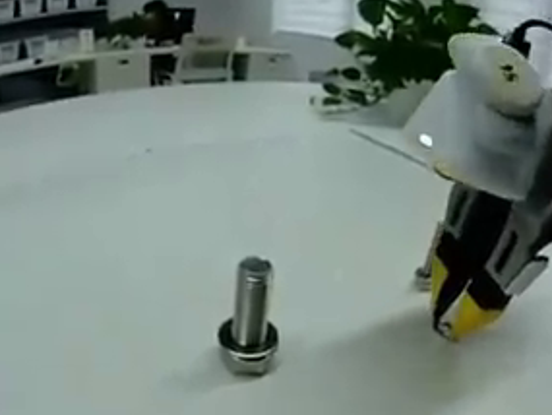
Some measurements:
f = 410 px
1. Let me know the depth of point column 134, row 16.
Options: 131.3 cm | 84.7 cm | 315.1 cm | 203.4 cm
315.1 cm
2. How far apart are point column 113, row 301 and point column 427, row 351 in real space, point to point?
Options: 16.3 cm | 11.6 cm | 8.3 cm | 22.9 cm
22.9 cm
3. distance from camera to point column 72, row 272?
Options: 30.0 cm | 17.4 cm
30.0 cm
